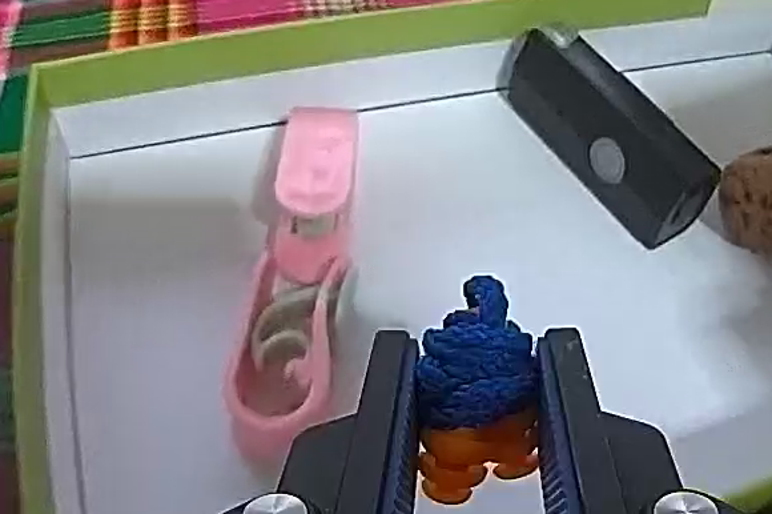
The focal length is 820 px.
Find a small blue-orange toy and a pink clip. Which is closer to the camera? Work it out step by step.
Small blue-orange toy: at (477, 380), depth ≈ 10.9 cm
Pink clip: at (277, 385), depth ≈ 15.7 cm
Compare the depths: 10.9 < 15.7
Closer to the camera: small blue-orange toy
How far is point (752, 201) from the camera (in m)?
0.205
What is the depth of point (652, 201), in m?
0.206
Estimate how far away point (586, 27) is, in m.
0.243
